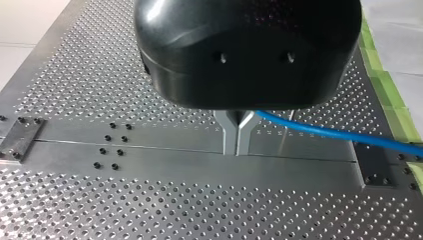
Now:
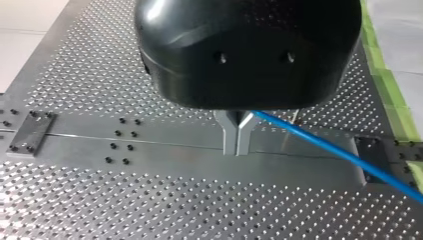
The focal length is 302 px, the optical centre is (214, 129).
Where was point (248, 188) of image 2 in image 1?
[242, 192]
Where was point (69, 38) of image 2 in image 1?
[62, 45]
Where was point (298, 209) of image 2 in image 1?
[294, 213]
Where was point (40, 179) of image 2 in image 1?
[25, 186]
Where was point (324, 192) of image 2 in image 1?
[321, 195]
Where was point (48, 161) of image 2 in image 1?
[35, 167]
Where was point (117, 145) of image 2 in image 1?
[106, 150]
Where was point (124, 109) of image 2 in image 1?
[115, 114]
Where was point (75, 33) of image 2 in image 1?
[68, 40]
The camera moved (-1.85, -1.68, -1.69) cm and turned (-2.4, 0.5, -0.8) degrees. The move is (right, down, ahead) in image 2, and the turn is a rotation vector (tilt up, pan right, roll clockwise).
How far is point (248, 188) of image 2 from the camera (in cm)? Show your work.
Match in image 1: (242, 192)
Lens distortion: small
Corrected for the turn = (242, 192) rotated by (2.4, -0.5, 0.8) degrees = (238, 179)
Parallax in x = 238 - 248 = -10 px
Pixels from centre = 238 - 214 = 24 px
Depth = (focal length × move right - pixels from centre × move ahead) / parallax = (302 × (-1.85) - 24 × (-1.69)) / (-10) = (-558.7 - (-40.56)) / (-10) = -518.14 / (-10) = 51.8 cm
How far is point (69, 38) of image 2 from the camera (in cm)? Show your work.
Match in image 1: (62, 45)
Lens distortion: small
Corrected for the turn = (62, 45) rotated by (2.4, -0.5, 0.8) degrees = (58, 29)
Parallax in x = 58 - 69 = -11 px
Pixels from centre = 58 - 214 = -156 px
Depth = (focal length × move right - pixels from centre × move ahead) / parallax = (302 × (-1.85) - (-156) × (-1.69)) / (-11) = (-558.7 - 263.64) / (-11) = -822.34 / (-11) = 74.8 cm
